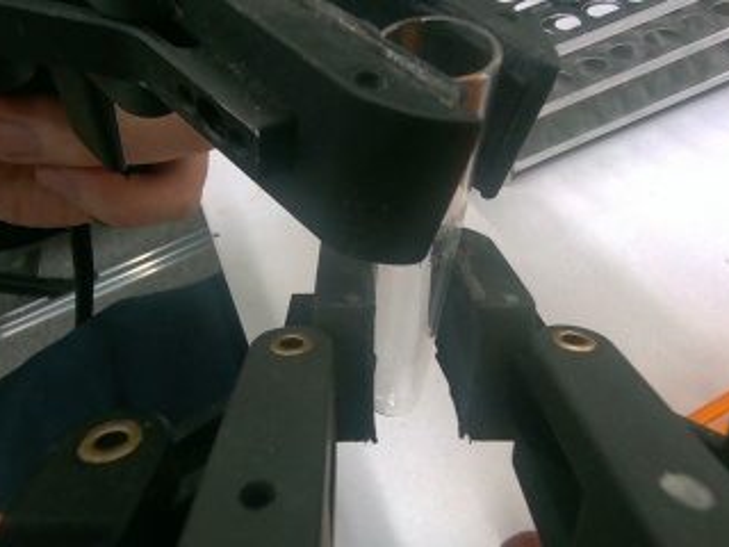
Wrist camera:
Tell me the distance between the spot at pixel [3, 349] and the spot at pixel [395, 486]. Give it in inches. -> ~53.9 inches
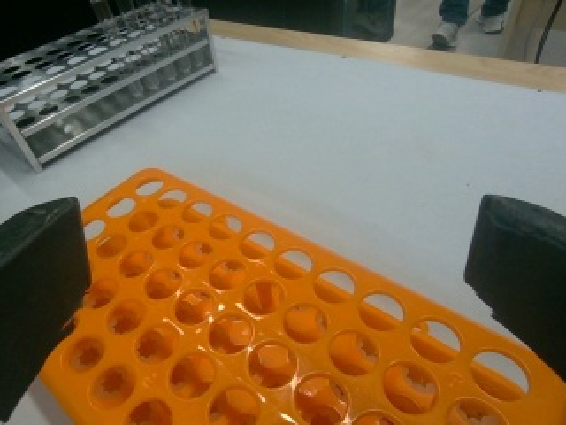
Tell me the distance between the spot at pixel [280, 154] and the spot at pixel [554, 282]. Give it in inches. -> ~10.7 inches
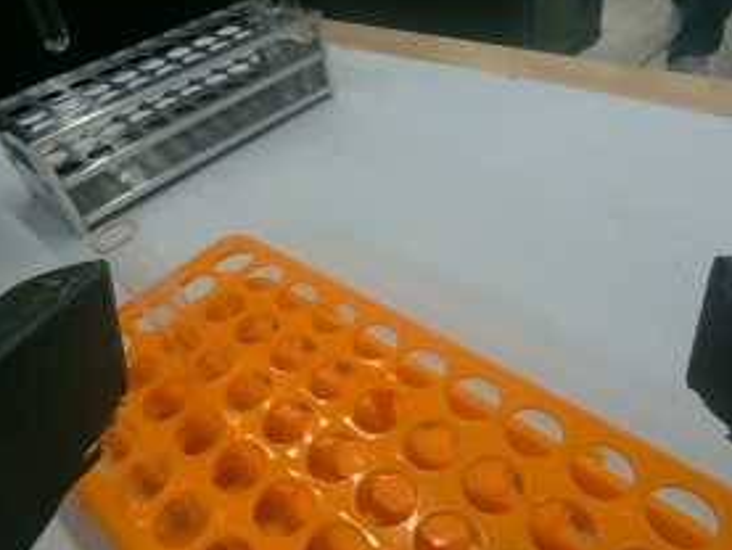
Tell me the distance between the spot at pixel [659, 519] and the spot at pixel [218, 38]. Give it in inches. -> ~16.8 inches
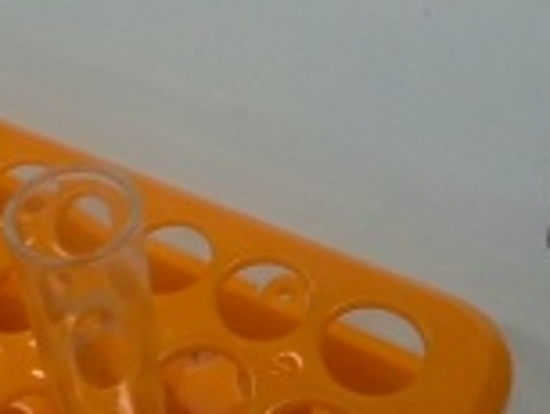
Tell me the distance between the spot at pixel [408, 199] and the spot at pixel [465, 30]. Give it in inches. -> ~3.2 inches
